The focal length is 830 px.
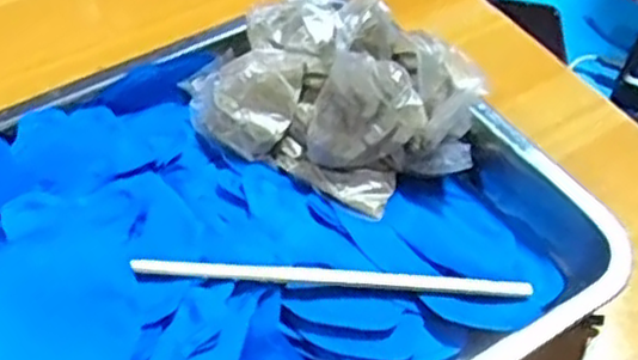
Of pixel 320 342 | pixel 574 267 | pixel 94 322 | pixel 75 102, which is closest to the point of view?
pixel 94 322

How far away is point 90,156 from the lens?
427 millimetres

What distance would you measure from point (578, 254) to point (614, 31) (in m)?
0.440

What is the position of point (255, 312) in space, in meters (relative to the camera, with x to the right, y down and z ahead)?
(-0.030, 0.062, 0.389)

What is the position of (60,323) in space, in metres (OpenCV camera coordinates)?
(-0.108, 0.060, 0.347)

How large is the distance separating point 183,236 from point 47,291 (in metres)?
0.068

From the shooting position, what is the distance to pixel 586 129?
540 mm

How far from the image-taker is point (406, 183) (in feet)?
1.574

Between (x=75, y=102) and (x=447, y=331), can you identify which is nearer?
(x=447, y=331)

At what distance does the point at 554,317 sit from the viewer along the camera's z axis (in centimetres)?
39.4

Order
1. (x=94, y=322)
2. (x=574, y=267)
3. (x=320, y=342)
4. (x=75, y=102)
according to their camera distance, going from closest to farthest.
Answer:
(x=94, y=322), (x=320, y=342), (x=574, y=267), (x=75, y=102)

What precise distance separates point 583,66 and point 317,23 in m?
0.362

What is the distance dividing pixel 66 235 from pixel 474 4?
1.298 ft

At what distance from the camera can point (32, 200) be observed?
1.309ft

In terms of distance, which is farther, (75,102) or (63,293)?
(75,102)

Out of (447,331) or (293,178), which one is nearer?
(447,331)

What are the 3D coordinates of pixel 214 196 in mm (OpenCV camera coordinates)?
(-54, 9, 426)

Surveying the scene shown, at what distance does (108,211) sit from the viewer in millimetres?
382

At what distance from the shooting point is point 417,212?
458 mm

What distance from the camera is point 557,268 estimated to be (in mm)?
447

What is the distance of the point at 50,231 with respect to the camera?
383 millimetres

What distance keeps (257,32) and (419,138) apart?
0.409 ft
